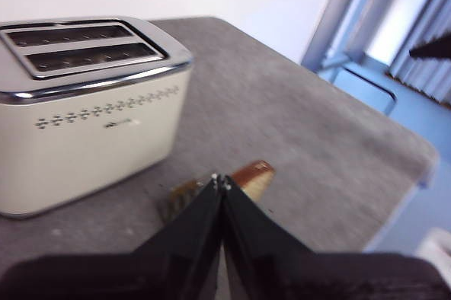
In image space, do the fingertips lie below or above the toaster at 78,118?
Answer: Below.
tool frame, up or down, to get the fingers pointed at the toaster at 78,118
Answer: Down.
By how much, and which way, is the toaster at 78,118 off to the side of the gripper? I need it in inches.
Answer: 5.5 inches left.
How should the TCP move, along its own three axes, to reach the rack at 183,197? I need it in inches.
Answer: 1.9 inches left, then 7.2 inches down, then 10.6 inches forward.
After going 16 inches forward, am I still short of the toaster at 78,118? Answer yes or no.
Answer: No.
